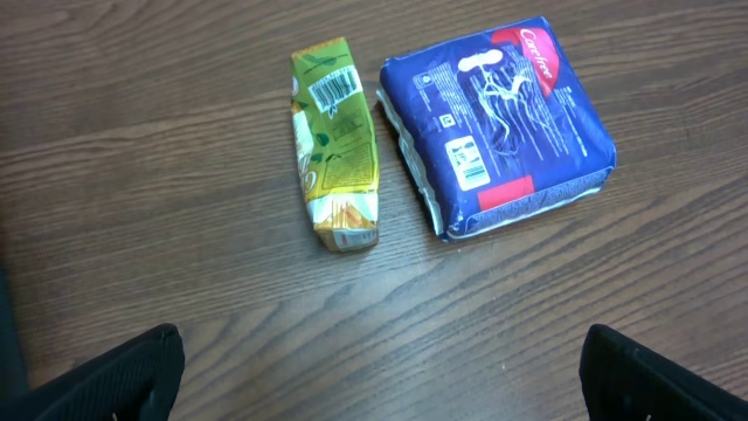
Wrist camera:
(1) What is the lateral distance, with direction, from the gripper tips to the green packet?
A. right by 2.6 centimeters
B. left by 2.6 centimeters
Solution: B.
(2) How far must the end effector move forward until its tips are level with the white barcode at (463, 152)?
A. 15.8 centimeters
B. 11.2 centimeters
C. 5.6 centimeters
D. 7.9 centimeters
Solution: A.
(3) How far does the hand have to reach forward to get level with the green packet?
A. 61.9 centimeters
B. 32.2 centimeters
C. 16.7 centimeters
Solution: C.
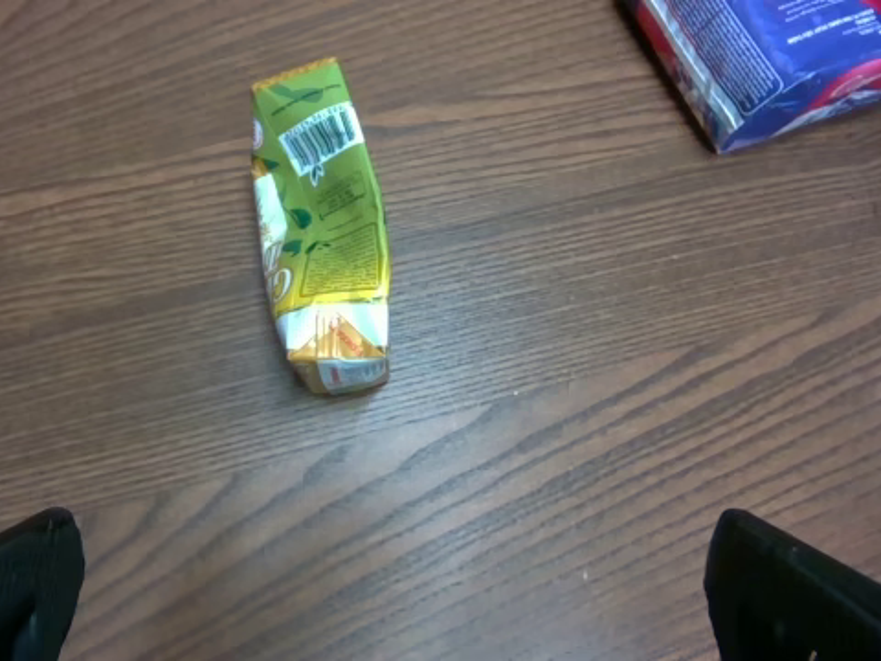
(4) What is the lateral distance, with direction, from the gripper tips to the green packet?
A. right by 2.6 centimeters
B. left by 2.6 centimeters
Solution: B.
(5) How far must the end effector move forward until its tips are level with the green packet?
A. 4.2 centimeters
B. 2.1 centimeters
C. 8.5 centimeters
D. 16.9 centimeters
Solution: D.
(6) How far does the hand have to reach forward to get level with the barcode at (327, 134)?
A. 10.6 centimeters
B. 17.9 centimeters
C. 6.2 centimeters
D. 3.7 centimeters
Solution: B.
